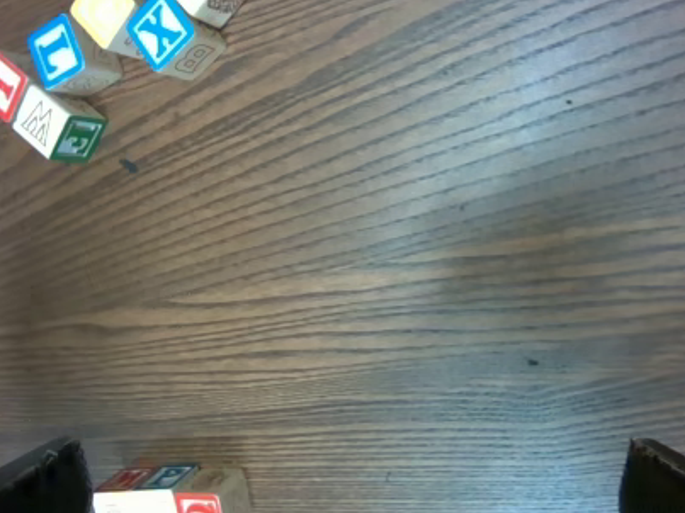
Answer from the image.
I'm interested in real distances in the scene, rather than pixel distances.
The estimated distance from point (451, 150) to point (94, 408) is 11.0in.
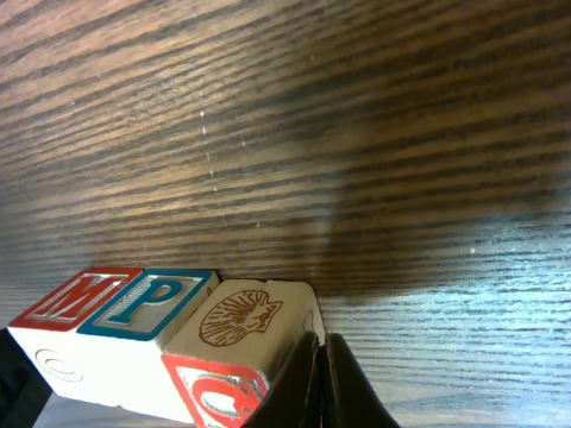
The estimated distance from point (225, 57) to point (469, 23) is 1.9in.
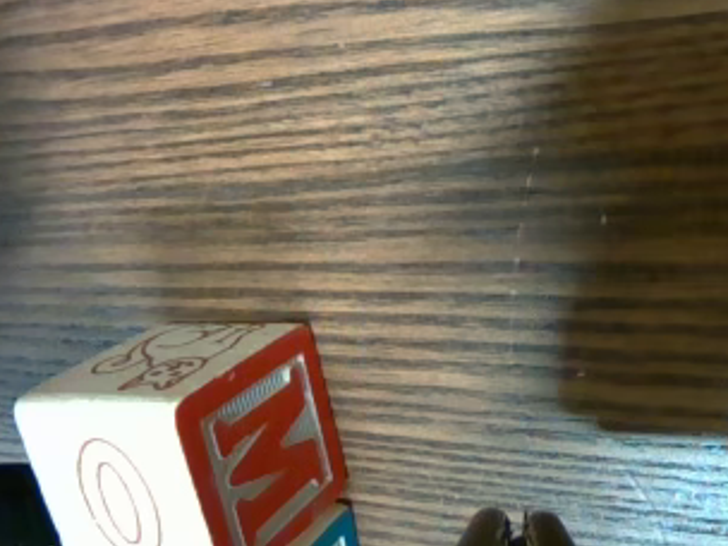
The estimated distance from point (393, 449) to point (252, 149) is 2.0in.
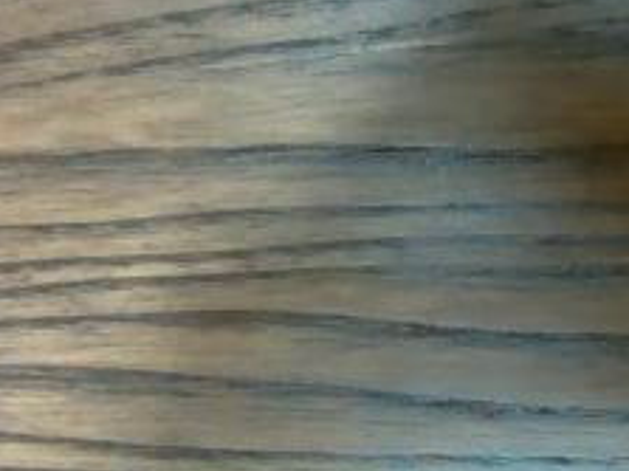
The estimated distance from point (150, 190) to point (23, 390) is 1.5in.
